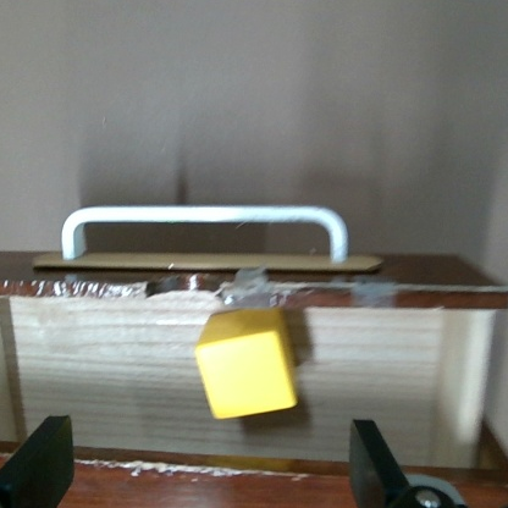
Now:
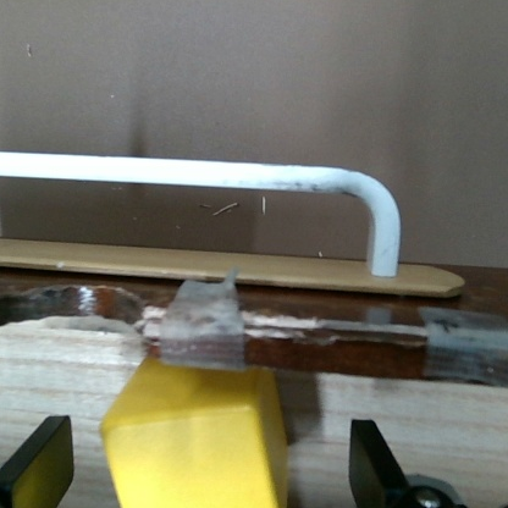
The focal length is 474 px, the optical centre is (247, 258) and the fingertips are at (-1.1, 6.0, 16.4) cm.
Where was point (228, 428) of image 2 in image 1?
[262, 344]
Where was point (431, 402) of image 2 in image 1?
[378, 334]
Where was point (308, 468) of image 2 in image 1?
[308, 380]
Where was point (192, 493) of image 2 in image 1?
[245, 382]
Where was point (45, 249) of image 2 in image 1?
[155, 258]
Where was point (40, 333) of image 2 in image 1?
[144, 308]
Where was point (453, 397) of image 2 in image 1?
[391, 330]
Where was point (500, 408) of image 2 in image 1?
[418, 335]
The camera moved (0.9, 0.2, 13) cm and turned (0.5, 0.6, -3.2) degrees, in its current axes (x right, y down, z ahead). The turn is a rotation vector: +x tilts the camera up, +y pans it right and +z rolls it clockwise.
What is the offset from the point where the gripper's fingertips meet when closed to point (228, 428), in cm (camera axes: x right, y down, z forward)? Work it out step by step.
Match in image 1: (262, 344)
Lens distortion: small
Corrected for the turn = (262, 344) rotated by (-0.5, -0.6, 3.2) degrees = (252, 349)
Shift in y = 349 - 428 = -79 px
Pixels from centre = 349 - 258 = 91 px
Depth = (focal length * move down - pixels from centre * move ahead) / shift = (474 * 0.2 - 91 * 13) / (-79) = (94.8 - 1183) / (-79) = -1088.2 / (-79) = 13.8 cm
Right of the camera = (x - centre x) * depth / focal length = (228 - 247) * 13.8 / 474 = -0.6 cm
Down from the camera = (y - centre y) * depth / focal length = (428 - 258) * 13.8 / 474 = 4.9 cm
Offset = (right, down, depth) - fingertips = (-0.6, 4.9, 13.8) - (-1.1, 6.0, 16.4) = (0.5, -1.1, -2.6) cm
Between the fingers? maybe
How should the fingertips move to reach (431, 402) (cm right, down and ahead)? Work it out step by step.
Match in image 1: (378, 334)
Lens distortion: small
Corrected for the turn = (378, 334) rotated by (-0.5, -0.6, 3.2) degrees = (368, 345)
Shift in x = 368 - 431 = -63 px
Pixels from centre = 368 - 247 = 121 px
Depth = (focal length * move right - pixels from centre * move ahead) / shift = (474 * 0.9 - 121 * 13) / (-63) = (426.6 - 1573) / (-63) = -1146.4 / (-63) = 18.2 cm
Right of the camera = (x - centre x) * depth / focal length = (431 - 247) * 18.2 / 474 = 7.1 cm
Down from the camera = (y - centre y) * depth / focal length = (402 - 258) * 18.2 / 474 = 5.5 cm
Offset = (right, down, depth) - fingertips = (7.1, 5.5, 18.2) - (-1.1, 6.0, 16.4) = (8.2, -0.5, 1.8) cm
Between the fingers? no
